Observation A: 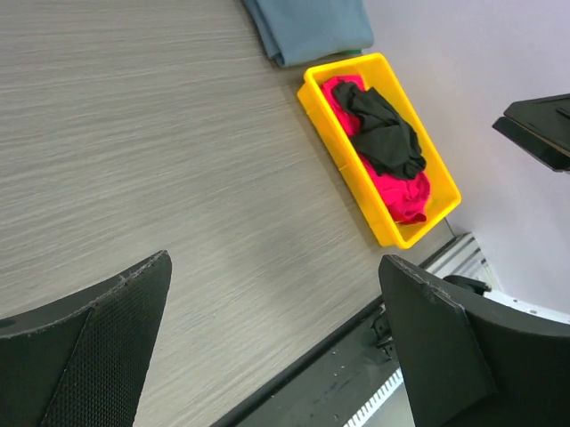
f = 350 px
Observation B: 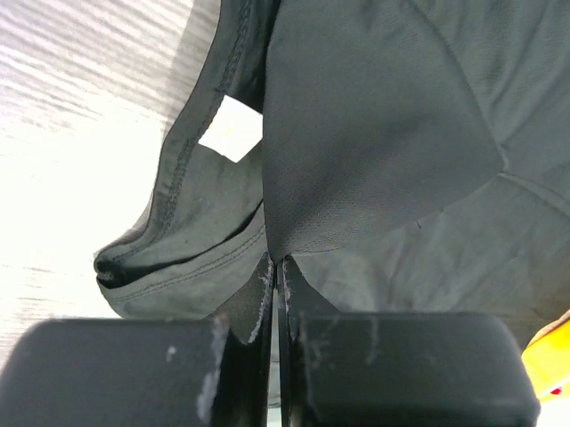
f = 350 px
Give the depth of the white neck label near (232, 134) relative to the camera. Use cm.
approximately 16.6 centimetres
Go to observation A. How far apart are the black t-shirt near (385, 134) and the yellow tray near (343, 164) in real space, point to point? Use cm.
approximately 10.0 centimetres
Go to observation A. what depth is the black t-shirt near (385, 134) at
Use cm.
approximately 66.2 centimetres
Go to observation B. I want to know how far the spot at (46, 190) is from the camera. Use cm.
approximately 16.0 centimetres
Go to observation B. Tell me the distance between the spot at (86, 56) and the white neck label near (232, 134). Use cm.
approximately 6.5 centimetres
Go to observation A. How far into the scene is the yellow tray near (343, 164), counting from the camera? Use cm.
approximately 65.9 centimetres
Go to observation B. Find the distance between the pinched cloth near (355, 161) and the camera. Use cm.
approximately 18.1 centimetres
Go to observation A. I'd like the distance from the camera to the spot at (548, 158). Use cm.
approximately 36.0 centimetres
